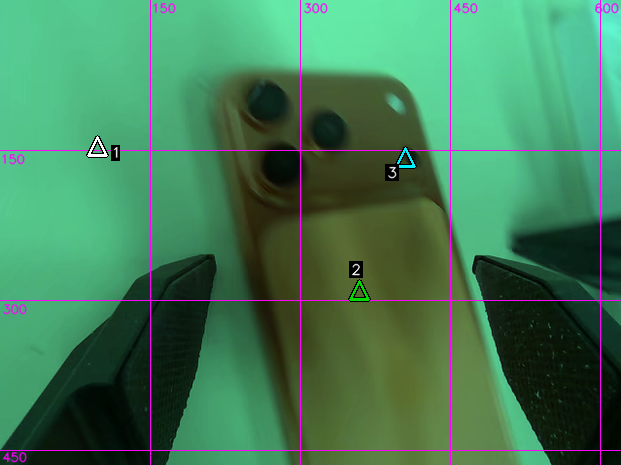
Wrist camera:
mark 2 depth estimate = 10.7 centimeters.
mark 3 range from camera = 13.0 centimeters.
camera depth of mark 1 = 9.5 centimeters.
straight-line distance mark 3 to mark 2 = 5.1 centimeters.
